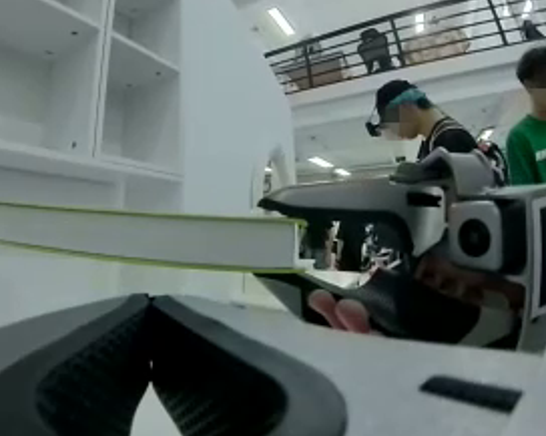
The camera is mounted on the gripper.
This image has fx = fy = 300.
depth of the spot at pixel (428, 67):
365 cm
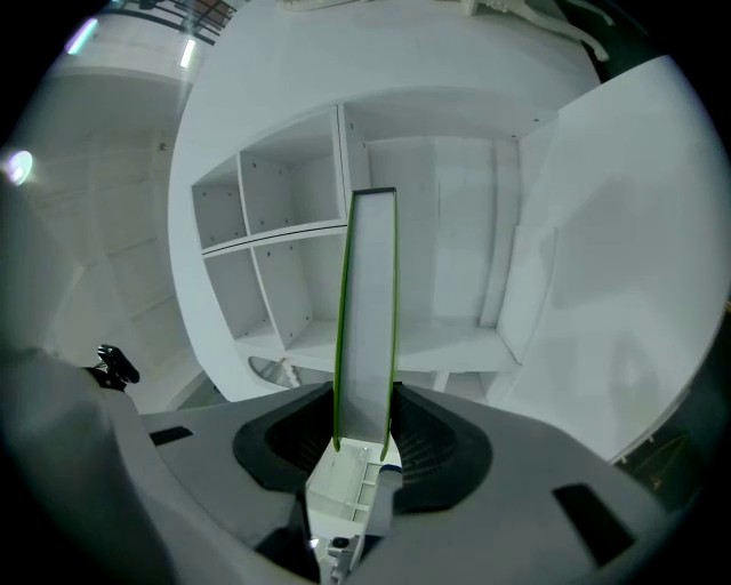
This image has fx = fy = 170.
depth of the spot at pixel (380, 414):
9 cm
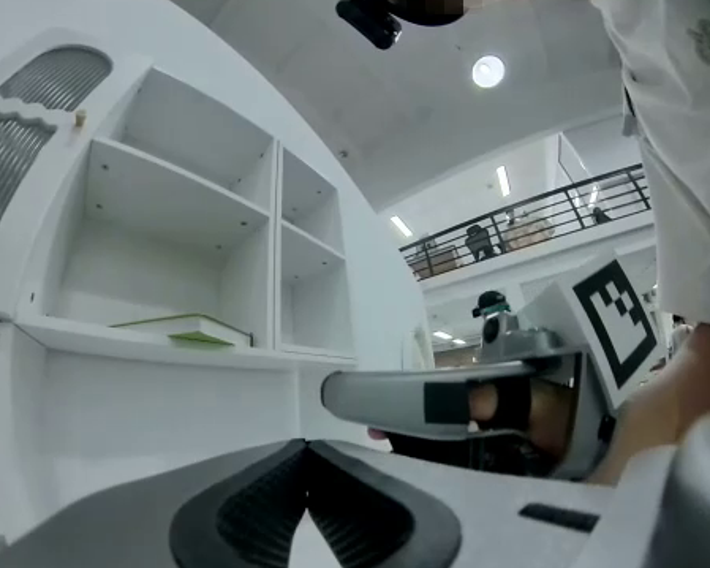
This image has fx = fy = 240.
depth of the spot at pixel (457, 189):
499 cm
